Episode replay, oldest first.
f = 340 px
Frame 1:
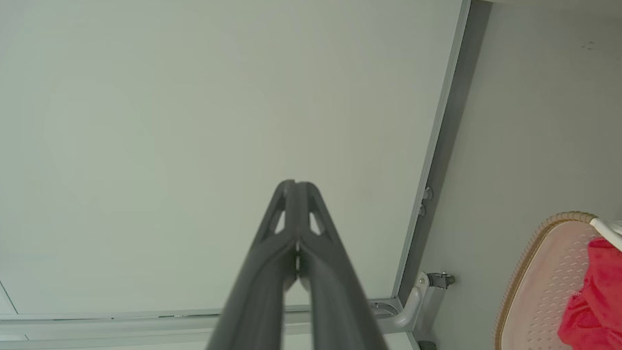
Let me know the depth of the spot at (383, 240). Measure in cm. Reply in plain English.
Estimated at 98.0 cm.

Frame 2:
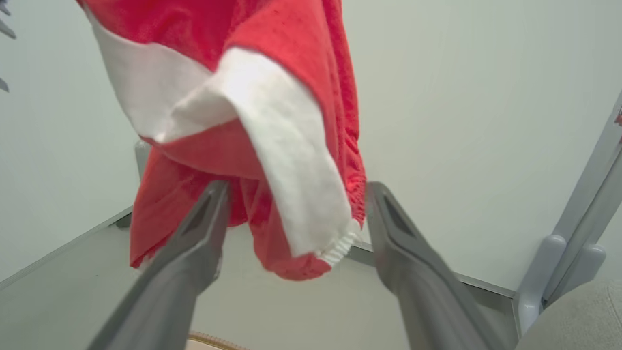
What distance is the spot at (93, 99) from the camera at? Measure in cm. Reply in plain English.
Maybe 66.2 cm.

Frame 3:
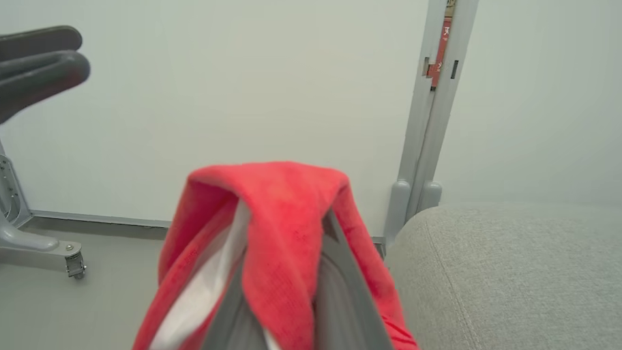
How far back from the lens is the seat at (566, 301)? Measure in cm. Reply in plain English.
The camera is 31.7 cm from the seat at (566, 301).

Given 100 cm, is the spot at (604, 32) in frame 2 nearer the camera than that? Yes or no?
yes

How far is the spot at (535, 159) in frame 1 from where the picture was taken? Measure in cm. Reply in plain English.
Close to 62.3 cm.

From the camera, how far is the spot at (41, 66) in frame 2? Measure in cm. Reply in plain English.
That's 54.9 cm.

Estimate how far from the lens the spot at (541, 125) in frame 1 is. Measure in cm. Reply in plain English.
The depth is 60.6 cm.

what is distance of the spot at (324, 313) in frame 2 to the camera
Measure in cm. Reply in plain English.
72.7 cm.

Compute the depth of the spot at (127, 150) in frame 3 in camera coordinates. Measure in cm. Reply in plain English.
Maybe 74.6 cm.

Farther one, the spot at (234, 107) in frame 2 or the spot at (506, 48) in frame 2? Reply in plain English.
That would be the spot at (506, 48) in frame 2.

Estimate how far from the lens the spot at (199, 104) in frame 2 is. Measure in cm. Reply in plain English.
It's roughly 9.9 cm from the lens.

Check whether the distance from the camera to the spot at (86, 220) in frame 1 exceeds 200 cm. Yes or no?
no

